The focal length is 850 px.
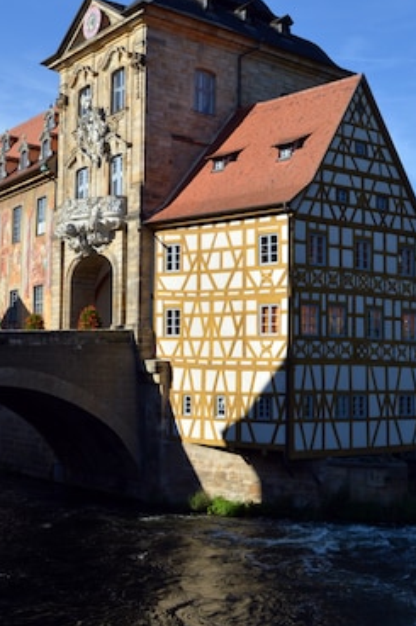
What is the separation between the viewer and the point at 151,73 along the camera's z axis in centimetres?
2636

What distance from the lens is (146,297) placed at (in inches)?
1013

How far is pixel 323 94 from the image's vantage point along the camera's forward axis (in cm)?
2542

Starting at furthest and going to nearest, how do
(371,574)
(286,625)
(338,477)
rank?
1. (338,477)
2. (371,574)
3. (286,625)

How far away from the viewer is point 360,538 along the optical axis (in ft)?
69.2

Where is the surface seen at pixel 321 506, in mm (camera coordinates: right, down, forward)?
(2982, 5083, 22703)

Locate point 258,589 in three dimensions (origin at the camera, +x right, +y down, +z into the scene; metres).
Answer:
(0.99, 5.42, 16.91)

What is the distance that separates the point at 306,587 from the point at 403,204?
12796 mm

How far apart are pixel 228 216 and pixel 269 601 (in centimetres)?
1088

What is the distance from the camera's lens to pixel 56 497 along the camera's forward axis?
26.5 m

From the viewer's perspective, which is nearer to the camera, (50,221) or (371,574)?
(371,574)

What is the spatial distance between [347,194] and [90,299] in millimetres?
10934

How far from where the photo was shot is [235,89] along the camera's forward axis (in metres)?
28.6

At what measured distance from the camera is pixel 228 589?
16846mm

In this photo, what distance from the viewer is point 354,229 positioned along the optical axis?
943 inches

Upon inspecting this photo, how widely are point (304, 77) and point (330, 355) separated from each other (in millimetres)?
12333

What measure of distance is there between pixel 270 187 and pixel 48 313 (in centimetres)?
1202

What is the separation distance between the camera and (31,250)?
110ft

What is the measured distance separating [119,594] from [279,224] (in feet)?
33.9

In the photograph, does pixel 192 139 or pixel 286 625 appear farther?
pixel 192 139

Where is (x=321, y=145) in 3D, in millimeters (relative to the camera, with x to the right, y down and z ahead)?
(3120, -4625, 23262)

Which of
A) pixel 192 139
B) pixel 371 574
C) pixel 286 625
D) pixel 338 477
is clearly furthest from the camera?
pixel 192 139

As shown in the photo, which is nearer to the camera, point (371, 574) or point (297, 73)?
point (371, 574)
